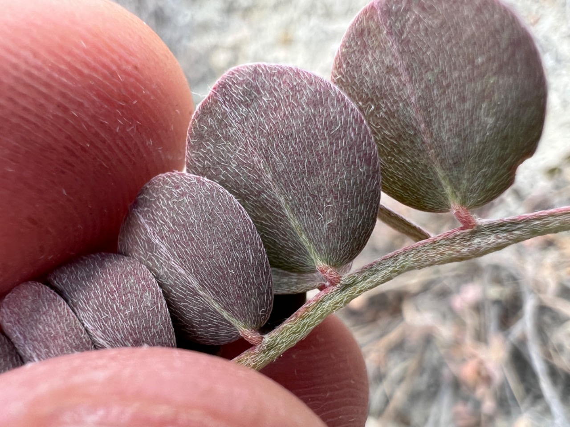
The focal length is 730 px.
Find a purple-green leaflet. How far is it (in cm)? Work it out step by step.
Pixel: (291, 166)
Edge pixels: (236, 67), (347, 263)
Span in pixels = sqrt((347 - 236)^2 + (263 - 67)^2) = 225 px
True span: about 1.2 cm
Depth = focal length * true span / span in pixels = 730 * 1.2 / 225 = 3.9 cm
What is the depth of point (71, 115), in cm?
4.1
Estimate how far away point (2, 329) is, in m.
0.042
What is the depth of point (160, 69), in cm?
4.6
